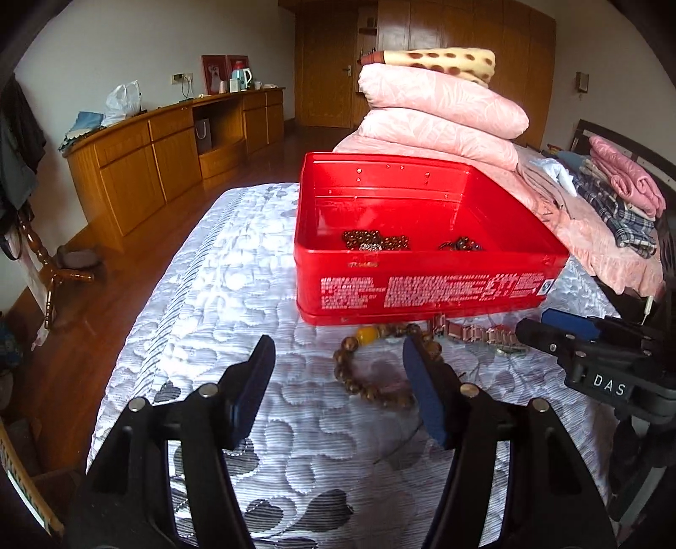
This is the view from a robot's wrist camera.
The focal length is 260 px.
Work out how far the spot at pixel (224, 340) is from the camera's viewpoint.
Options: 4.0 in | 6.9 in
6.9 in
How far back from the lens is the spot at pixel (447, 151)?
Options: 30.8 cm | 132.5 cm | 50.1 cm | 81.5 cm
81.5 cm
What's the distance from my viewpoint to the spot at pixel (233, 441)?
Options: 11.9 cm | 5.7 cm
5.7 cm
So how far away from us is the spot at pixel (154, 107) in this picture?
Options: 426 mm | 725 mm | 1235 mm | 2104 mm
1235 mm
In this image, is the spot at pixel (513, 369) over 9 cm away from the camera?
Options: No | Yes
Yes
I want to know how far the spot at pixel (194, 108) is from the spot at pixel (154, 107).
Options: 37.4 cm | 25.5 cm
37.4 cm
